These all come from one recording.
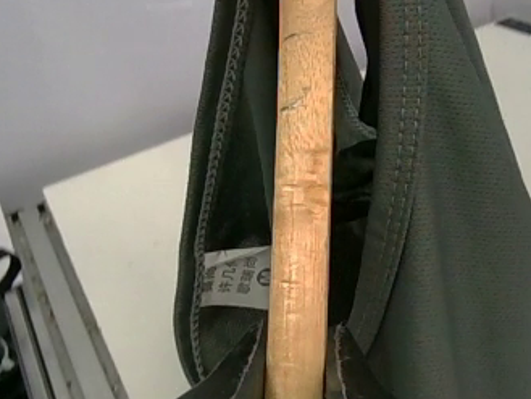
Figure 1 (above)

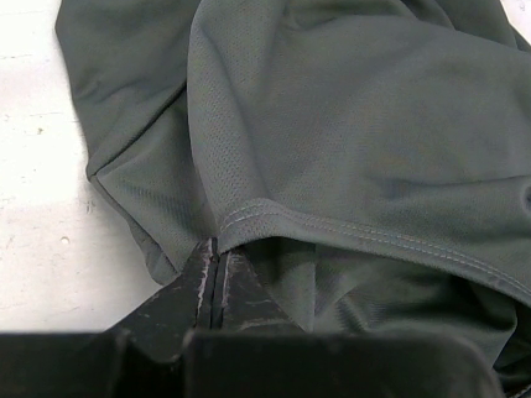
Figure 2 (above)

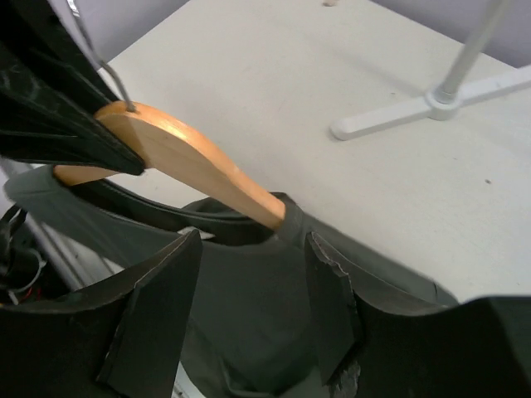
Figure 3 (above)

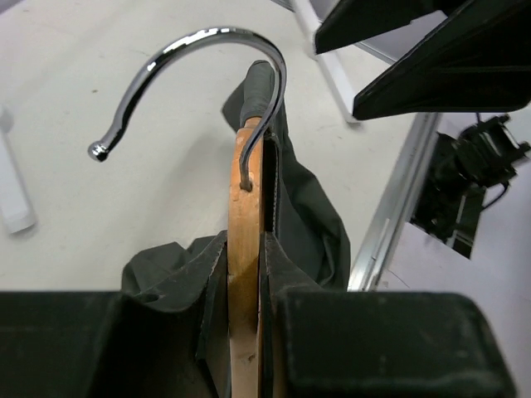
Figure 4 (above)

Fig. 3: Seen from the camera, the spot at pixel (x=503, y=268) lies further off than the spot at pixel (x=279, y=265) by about 182 mm.
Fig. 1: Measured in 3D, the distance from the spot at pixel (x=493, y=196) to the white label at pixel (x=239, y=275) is 78 mm.
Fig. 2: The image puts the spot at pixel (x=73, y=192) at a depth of 235 mm.
